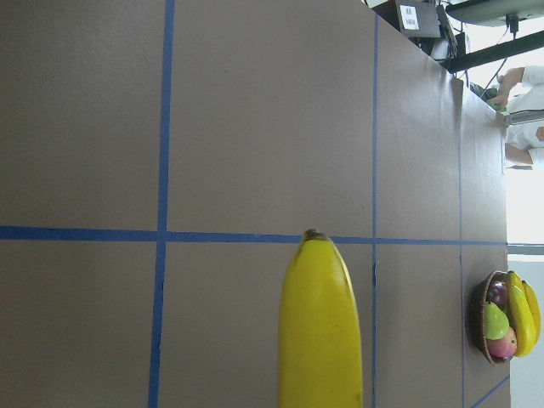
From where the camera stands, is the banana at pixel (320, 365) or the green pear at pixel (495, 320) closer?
The banana.
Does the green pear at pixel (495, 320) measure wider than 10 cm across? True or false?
False.
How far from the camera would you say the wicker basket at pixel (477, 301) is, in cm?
94.5 cm.
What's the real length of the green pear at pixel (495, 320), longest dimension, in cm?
7.8 cm.
